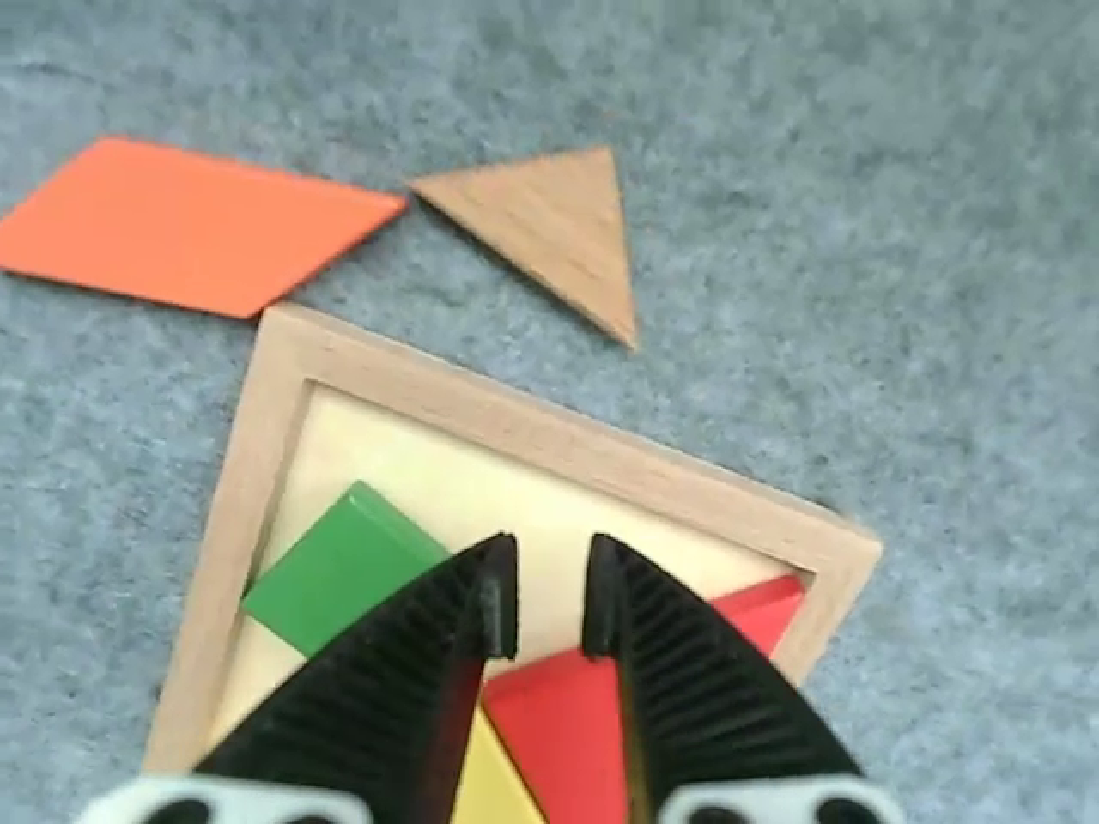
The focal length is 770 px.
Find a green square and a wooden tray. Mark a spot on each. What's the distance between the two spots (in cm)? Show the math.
Green square: pixel (346, 569), depth ≈ 14.7 cm
Wooden tray: pixel (567, 443), depth ≈ 14.3 cm
Gap in the image plane ≈ 4.8 cm
Depth gap = 14.7 - 14.3 = 0.4 cm
Distance = √(gap in the image plane² + depth gap²) = √(4.8² + 0.4²) = 4.8 cm
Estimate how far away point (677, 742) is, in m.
0.083
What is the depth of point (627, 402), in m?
0.148
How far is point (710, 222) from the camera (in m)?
0.137
